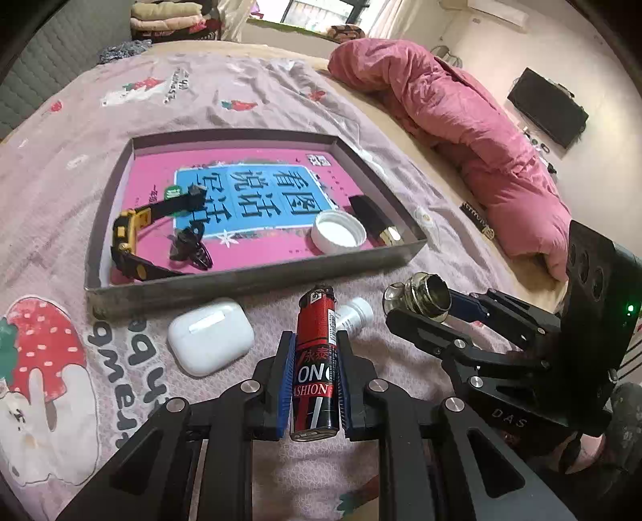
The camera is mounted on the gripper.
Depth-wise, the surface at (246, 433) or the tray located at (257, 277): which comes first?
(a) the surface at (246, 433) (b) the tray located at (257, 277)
a
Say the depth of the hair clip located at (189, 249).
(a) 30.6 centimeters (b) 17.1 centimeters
b
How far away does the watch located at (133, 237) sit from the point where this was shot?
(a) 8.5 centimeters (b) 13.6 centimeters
b
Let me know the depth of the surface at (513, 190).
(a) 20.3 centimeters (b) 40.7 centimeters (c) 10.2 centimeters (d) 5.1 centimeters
b
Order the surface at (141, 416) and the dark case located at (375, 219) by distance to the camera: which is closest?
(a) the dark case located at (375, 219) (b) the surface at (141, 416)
b
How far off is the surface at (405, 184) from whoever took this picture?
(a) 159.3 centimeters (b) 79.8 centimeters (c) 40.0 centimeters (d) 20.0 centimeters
c
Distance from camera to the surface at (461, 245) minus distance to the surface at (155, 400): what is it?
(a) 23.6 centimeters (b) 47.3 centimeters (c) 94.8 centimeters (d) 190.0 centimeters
a
